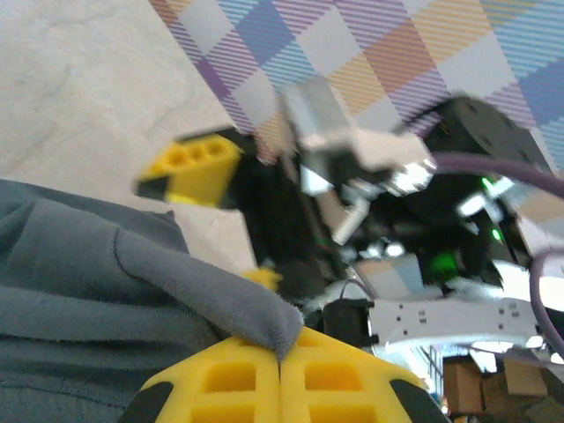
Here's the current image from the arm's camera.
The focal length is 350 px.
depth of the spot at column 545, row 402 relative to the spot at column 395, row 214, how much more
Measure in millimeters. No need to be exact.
2339
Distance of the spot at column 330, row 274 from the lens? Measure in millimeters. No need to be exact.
182
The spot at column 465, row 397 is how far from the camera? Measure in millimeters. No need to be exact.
2626
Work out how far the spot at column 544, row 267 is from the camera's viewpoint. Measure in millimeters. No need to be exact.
280
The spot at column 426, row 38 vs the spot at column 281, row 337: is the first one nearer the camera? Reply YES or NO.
NO
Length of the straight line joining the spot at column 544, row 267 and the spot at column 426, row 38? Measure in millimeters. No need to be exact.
424
